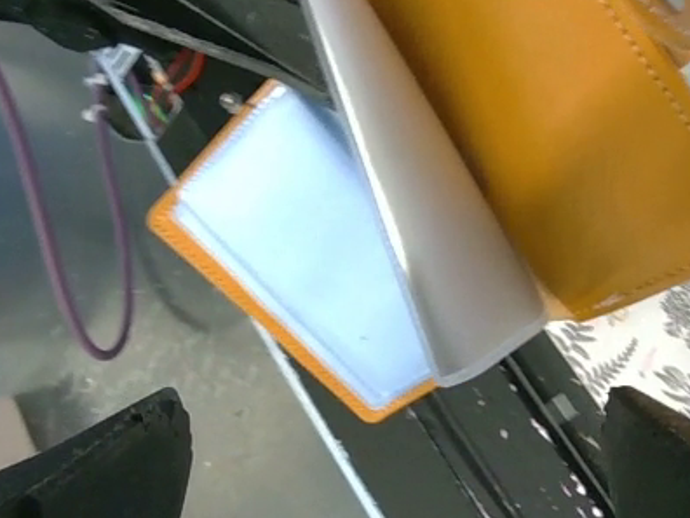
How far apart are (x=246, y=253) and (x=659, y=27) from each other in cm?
13.2

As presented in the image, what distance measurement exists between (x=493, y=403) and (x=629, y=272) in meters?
0.252

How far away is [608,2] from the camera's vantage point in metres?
0.153

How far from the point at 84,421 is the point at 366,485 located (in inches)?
10.40

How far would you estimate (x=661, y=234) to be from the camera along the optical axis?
0.552 feet

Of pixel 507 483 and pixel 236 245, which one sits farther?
pixel 507 483

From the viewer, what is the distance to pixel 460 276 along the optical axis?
16.1 centimetres

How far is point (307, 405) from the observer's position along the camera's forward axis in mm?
486

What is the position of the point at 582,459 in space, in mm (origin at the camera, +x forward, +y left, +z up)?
(393, -129, -108)

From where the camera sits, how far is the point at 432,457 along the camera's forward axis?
435 mm

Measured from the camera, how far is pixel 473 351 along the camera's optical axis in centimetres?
16.1

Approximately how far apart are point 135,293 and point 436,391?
0.254m

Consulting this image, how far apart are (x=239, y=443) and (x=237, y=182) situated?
1.095 feet

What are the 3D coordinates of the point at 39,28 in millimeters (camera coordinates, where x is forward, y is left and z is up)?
(445, 171, 128)

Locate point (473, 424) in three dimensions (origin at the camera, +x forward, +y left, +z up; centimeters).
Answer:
(42.4, -7.4, -9.5)

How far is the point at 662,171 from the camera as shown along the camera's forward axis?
16.1cm

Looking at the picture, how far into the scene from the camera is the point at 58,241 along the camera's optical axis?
0.622 m

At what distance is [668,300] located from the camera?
14.43 inches

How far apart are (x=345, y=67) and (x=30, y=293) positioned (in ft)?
1.780

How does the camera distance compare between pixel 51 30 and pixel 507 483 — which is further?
pixel 51 30

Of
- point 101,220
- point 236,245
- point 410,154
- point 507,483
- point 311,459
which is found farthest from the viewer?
point 101,220

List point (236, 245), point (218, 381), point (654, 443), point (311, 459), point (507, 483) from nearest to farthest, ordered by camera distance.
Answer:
point (654, 443)
point (236, 245)
point (507, 483)
point (311, 459)
point (218, 381)

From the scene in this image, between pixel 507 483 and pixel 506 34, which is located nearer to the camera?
pixel 506 34
